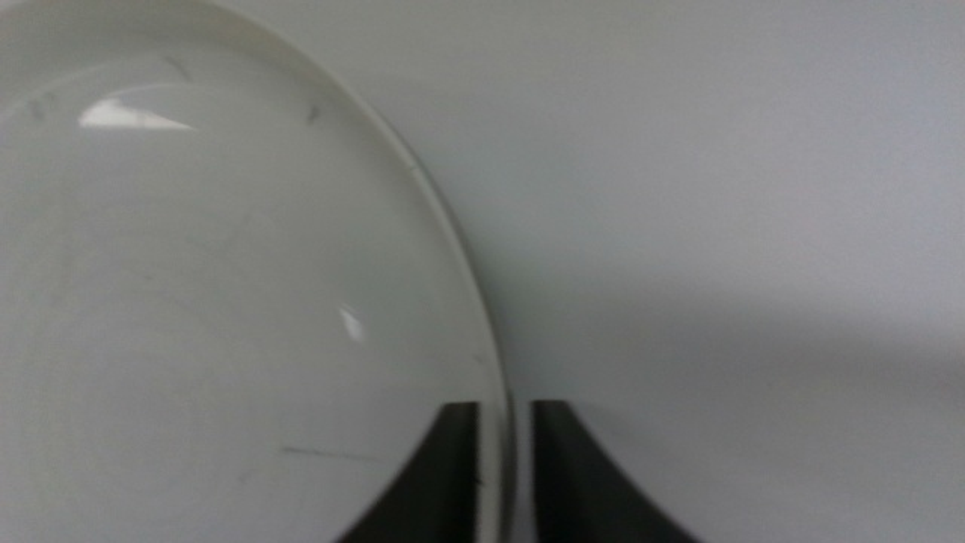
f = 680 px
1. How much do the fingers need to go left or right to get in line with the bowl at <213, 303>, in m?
left: 0.063 m
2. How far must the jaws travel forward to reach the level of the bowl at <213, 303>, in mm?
32 mm
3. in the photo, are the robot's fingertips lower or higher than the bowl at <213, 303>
lower
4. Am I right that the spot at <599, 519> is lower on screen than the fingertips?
yes
